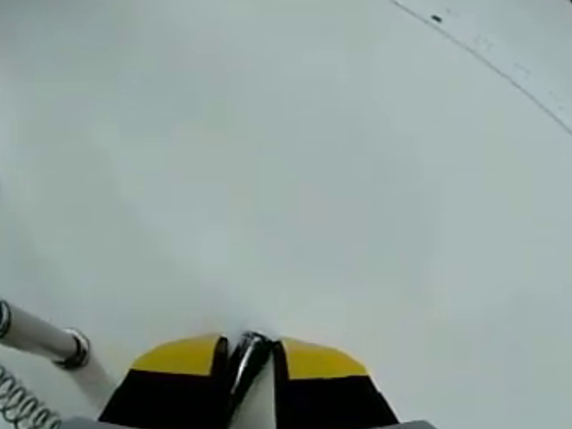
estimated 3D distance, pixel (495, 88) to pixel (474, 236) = 14.6 cm
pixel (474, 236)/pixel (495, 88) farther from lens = pixel (495, 88)
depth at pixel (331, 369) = 9.3 cm
